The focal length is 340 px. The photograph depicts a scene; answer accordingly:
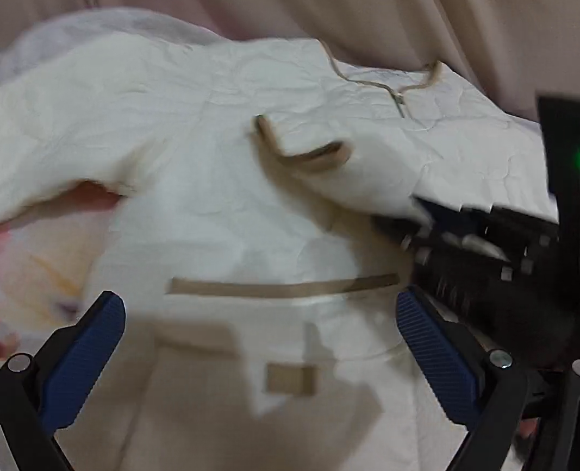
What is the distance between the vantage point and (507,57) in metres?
0.40

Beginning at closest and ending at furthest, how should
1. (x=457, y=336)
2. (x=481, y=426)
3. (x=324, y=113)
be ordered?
1. (x=481, y=426)
2. (x=457, y=336)
3. (x=324, y=113)

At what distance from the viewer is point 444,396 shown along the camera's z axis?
0.254 feet

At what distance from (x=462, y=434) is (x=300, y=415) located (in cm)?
10.5

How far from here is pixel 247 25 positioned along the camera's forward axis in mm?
392

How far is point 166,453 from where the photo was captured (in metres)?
0.13

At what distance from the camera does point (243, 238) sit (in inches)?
8.82

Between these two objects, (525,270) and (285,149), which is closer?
(525,270)

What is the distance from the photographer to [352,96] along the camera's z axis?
352 mm

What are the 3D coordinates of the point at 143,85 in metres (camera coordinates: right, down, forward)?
(-0.136, -0.139, 0.272)

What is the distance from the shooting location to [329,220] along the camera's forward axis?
0.25 m

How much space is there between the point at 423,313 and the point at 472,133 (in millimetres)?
334

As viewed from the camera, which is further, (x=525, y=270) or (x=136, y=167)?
(x=136, y=167)

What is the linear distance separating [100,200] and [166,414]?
6.50 inches

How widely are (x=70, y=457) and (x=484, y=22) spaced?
0.61 meters

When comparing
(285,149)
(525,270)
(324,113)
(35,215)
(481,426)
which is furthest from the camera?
(324,113)

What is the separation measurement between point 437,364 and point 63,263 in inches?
8.40

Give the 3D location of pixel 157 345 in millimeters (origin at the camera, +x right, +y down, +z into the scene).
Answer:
(-69, 61, 165)

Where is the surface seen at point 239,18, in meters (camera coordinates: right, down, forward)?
(-0.063, -0.293, 0.384)

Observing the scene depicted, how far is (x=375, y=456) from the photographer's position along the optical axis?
14.7 cm

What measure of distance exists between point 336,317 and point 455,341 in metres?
0.12

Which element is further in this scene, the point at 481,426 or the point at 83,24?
the point at 83,24

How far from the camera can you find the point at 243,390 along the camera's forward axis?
0.16 m
